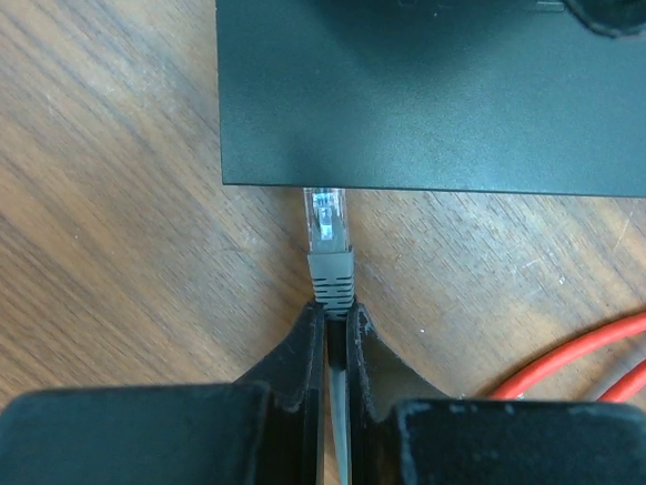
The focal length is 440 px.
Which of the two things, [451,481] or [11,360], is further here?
[11,360]

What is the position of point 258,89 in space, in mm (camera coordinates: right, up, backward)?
(-16, 38, -110)

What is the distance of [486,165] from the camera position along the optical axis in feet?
0.374

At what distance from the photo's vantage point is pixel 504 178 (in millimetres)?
114

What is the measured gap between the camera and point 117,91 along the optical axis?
0.137 metres

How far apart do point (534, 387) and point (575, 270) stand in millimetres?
47

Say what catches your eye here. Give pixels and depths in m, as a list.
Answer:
- switch [442, 83]: 0.109 m
- plug [329, 234]: 0.130 m

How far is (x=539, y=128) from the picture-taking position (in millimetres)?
111

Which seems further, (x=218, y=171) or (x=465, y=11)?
(x=218, y=171)

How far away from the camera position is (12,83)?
13.8cm

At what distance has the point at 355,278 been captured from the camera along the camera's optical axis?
0.149 meters

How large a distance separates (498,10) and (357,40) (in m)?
0.035

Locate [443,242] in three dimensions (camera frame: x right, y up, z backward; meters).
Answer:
(0.040, 0.000, -0.144)

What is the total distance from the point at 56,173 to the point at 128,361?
69mm

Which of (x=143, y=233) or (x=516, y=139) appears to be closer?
(x=516, y=139)

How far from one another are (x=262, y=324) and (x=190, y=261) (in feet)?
0.108

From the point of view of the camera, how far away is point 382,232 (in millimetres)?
144

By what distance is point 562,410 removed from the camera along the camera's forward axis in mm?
31
